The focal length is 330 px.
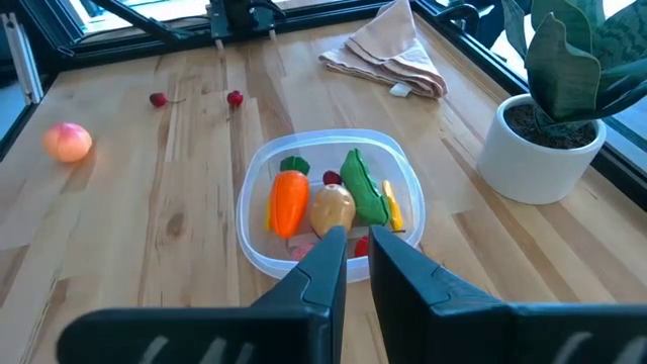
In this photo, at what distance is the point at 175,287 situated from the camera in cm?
31.8

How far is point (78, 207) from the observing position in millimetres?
397

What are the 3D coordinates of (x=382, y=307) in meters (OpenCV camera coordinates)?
(0.015, 0.033, 0.088)

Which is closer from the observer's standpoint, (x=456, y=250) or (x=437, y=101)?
(x=456, y=250)

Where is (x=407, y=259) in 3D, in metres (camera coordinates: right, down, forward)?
(0.020, 0.018, 0.079)

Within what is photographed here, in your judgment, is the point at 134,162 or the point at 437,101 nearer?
the point at 134,162

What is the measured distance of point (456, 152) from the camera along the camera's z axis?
1.396ft

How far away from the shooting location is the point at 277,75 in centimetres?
59.3

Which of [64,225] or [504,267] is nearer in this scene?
[504,267]

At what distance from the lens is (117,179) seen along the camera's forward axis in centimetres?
42.8

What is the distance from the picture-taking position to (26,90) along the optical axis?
0.579 metres

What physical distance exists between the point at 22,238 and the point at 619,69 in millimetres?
592

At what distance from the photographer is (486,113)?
0.478 metres

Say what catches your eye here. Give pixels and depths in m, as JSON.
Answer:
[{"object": "green pod", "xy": [365, 187], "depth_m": 0.343}, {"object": "folded beige cloth", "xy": [389, 51], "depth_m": 0.605}, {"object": "orange carrot", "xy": [288, 198], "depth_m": 0.340}]

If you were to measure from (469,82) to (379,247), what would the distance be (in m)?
0.536

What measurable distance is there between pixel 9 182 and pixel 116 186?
0.155 metres

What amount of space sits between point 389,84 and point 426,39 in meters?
0.190

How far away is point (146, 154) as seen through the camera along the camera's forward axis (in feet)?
1.509
